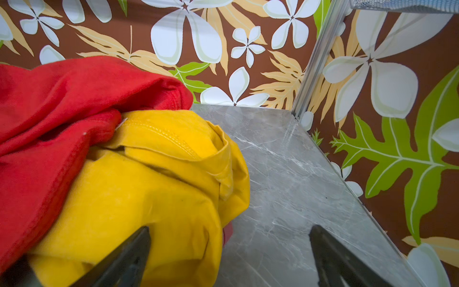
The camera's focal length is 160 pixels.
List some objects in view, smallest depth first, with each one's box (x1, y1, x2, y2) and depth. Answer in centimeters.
1. yellow cloth: [28, 110, 250, 287], 11.4 cm
2. red cloth: [223, 221, 233, 246], 22.1 cm

